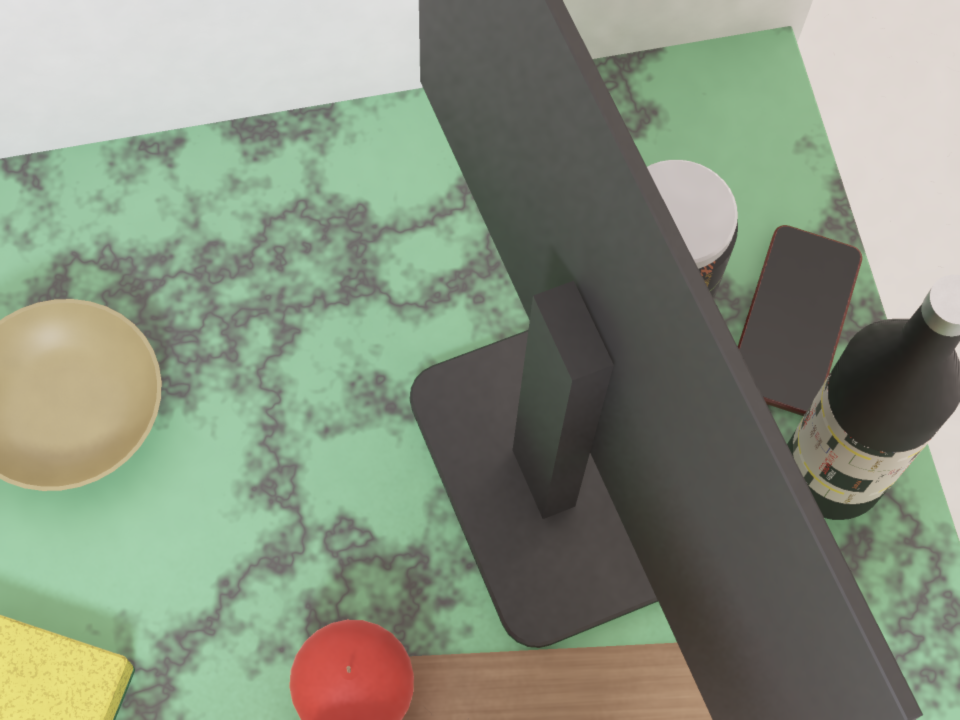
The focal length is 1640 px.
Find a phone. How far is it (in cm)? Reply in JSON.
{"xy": [798, 315], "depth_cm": 121.8}
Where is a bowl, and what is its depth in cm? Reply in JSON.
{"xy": [72, 393], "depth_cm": 118.5}
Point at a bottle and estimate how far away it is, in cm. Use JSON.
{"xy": [881, 405], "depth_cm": 98.6}
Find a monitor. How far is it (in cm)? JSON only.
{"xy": [623, 402], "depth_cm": 92.2}
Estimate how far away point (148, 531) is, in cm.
115.3
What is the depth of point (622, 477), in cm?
99.1
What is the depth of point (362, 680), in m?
1.042
